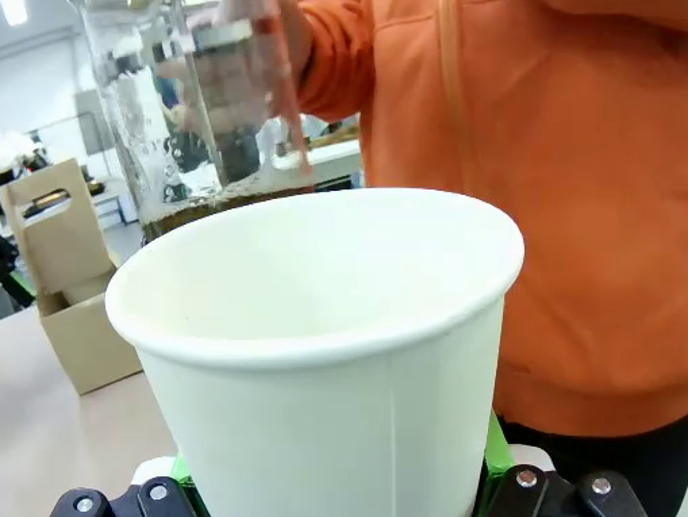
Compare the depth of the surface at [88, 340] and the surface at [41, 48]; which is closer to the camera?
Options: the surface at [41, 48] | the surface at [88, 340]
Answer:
the surface at [88, 340]
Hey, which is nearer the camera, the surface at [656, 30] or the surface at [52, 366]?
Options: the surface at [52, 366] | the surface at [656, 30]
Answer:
the surface at [656, 30]
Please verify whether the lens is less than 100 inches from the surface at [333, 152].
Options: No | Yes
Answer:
Yes
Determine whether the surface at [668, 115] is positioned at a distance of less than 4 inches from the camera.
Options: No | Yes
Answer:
No
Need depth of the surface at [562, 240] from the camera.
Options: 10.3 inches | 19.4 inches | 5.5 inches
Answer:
10.3 inches
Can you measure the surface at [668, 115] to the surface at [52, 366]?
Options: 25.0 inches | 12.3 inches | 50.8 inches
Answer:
25.0 inches
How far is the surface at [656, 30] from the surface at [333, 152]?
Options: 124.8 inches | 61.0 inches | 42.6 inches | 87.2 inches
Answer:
61.0 inches
